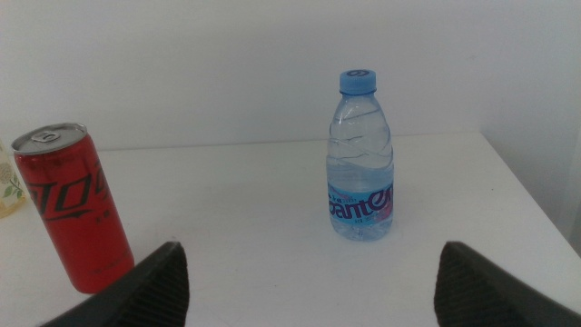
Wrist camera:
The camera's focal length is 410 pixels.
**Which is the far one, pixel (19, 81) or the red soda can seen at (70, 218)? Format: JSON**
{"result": "pixel (19, 81)"}

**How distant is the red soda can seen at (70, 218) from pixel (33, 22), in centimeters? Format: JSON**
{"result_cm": 40.0}

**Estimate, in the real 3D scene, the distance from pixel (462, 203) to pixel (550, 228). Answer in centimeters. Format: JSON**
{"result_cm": 8.3}

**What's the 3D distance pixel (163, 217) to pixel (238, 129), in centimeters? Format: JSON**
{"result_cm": 21.1}

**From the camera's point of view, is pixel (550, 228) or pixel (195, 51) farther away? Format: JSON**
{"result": "pixel (195, 51)"}

